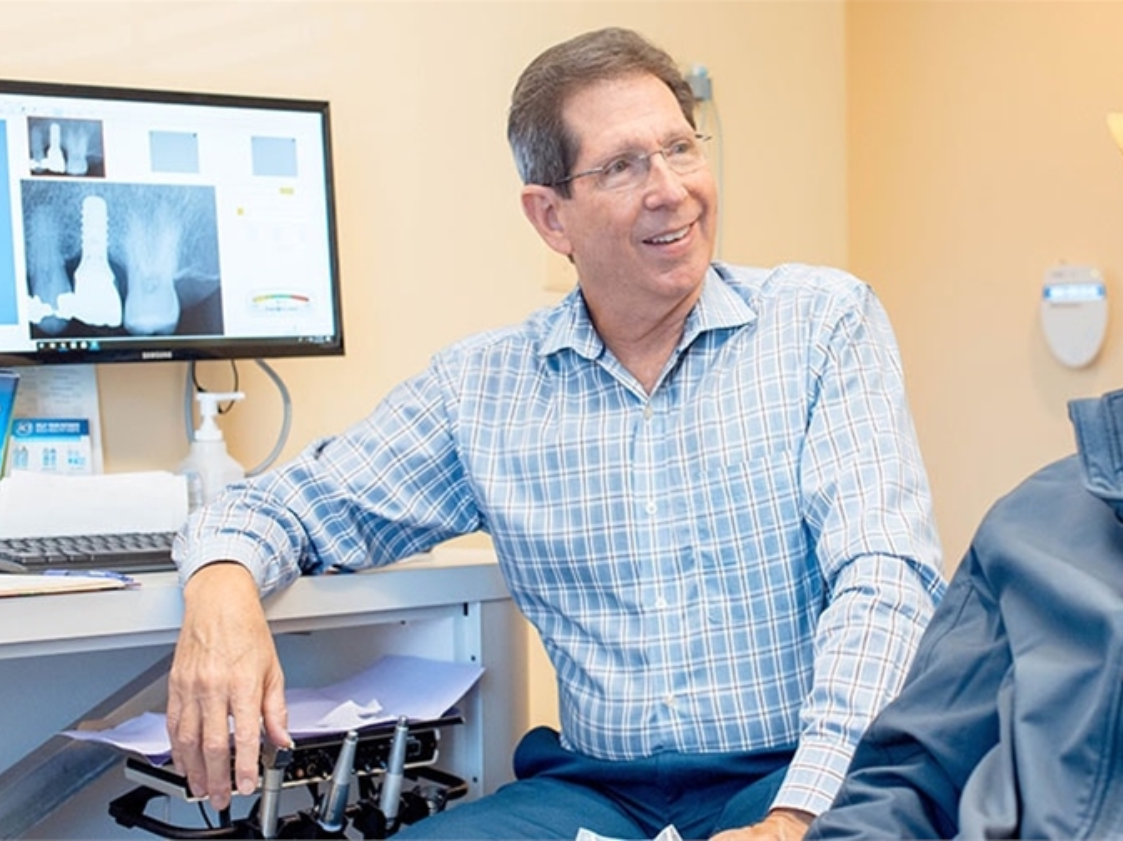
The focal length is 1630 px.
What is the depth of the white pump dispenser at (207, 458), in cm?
207.2
